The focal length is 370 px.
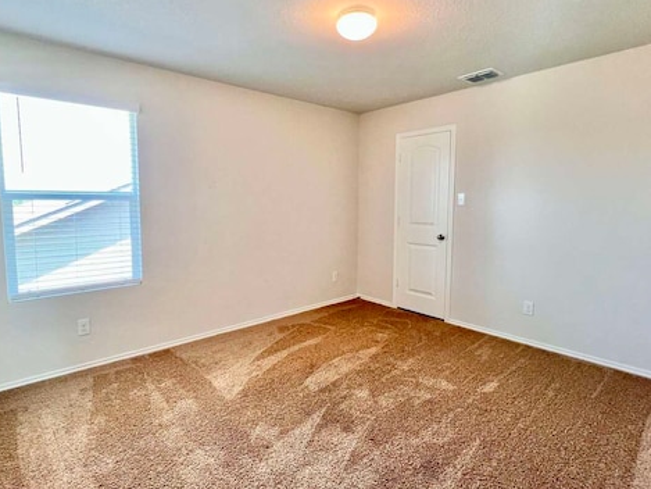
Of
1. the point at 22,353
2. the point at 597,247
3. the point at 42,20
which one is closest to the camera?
the point at 42,20

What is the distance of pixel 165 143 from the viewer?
3.09m

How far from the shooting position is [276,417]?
7.45ft

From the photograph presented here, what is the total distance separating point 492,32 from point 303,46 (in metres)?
1.27

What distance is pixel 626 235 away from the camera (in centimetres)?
295

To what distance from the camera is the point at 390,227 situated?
457 centimetres

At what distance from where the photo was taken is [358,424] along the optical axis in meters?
2.23

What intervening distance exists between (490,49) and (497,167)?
45.8 inches

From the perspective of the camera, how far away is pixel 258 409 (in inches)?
92.5

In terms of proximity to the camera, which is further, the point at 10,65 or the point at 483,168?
the point at 483,168

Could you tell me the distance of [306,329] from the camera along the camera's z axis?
376 centimetres

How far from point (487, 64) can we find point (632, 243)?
176 centimetres

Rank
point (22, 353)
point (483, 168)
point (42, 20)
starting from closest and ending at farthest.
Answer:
point (42, 20), point (22, 353), point (483, 168)

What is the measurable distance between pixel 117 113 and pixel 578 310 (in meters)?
4.07

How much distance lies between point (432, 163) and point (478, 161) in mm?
504

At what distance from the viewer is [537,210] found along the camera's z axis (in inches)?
133

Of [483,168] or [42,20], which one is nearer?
[42,20]

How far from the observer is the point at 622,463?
1.97 metres

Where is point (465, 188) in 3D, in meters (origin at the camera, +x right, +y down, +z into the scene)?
(1.40, -0.58, 3.84)

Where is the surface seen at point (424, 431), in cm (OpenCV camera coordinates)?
(55, 106, 219)

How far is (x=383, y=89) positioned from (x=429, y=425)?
2.98 m

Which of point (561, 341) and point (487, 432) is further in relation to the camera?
point (561, 341)

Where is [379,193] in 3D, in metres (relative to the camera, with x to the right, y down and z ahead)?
(0.65, -0.63, 4.65)
